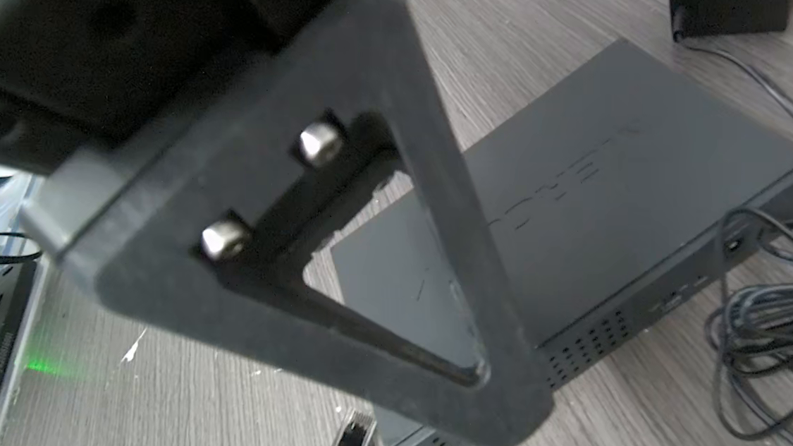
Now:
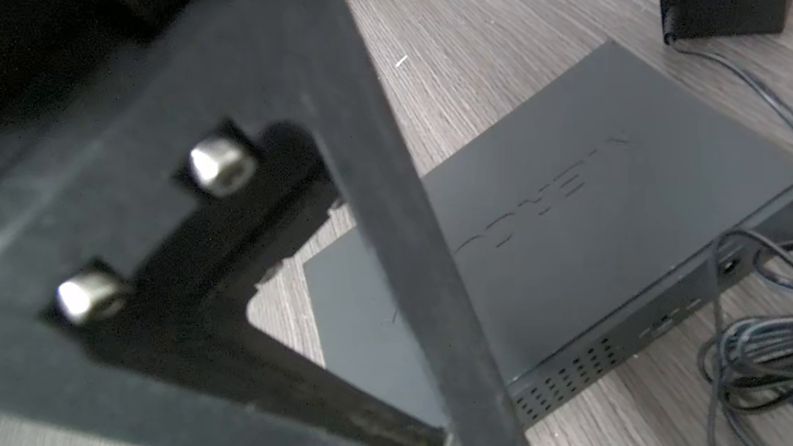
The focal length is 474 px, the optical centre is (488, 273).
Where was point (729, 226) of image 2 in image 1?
[735, 205]
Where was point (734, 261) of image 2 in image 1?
[739, 240]
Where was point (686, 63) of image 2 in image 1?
[694, 60]
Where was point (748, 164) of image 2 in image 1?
[752, 150]
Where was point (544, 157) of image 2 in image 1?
[560, 147]
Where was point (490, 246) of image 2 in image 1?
[509, 229]
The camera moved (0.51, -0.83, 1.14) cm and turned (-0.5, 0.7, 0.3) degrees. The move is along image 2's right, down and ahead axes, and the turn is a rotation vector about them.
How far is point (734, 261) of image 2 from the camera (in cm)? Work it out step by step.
In image 1: (739, 240)
Lens distortion: small
With the camera's turn undone = (739, 240) rotated by (0.5, -0.7, -0.3) degrees = (732, 235)
Disparity in y = 235 - 261 = -26 px
Pixels from centre = 235 - 273 = -38 px
Depth = (focal length × move down - pixels from centre × move ahead) / disparity = (474 × (-0.83) - (-38) × 1.14) / (-26) = (-393.42 - (-43.32)) / (-26) = -350.1 / (-26) = 13.5 cm
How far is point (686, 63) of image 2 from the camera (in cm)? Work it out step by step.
In image 1: (694, 60)
Lens distortion: small, but non-square pixels can throw off triangulation
Estimated depth ≈ 20.9 cm
